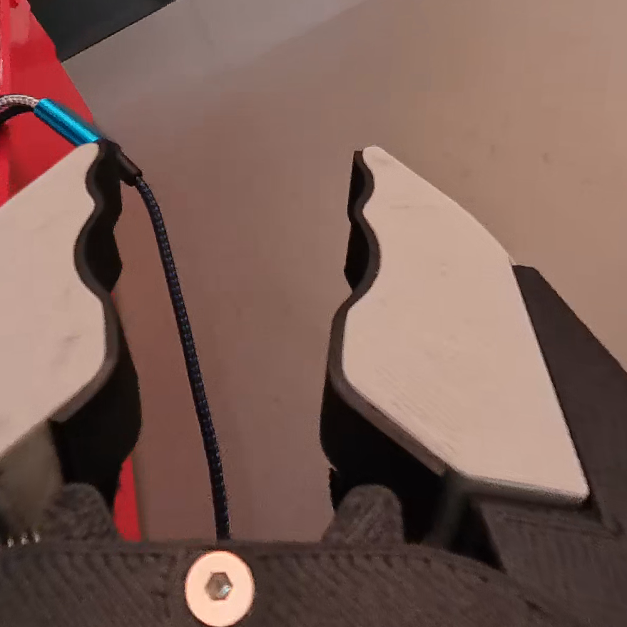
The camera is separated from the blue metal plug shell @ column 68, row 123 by 16.1 centimetres.
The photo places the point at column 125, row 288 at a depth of 26.9 centimetres.
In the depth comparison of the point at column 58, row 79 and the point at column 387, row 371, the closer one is the point at column 387, row 371.
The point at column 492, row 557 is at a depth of 6.6 centimetres.
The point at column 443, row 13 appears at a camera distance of 29.1 centimetres.
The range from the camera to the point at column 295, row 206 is 26.5 centimetres.
